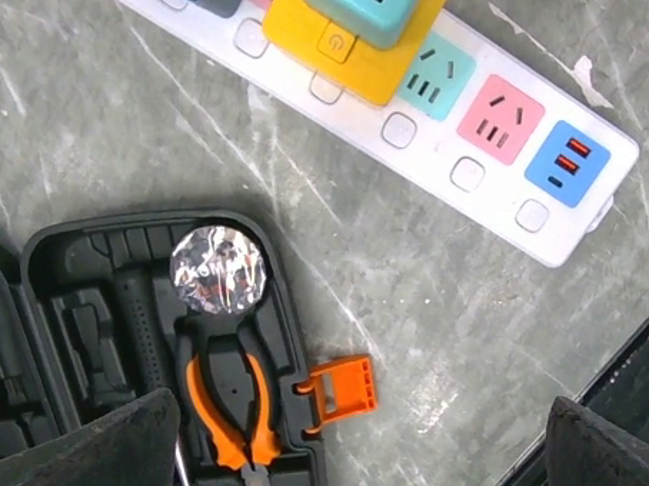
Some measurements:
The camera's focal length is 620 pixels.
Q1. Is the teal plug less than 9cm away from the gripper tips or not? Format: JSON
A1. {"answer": false}

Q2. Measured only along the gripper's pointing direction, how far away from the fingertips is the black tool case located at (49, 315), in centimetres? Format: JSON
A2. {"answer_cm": 14.4}

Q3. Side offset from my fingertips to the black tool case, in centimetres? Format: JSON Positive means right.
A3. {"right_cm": -18.6}

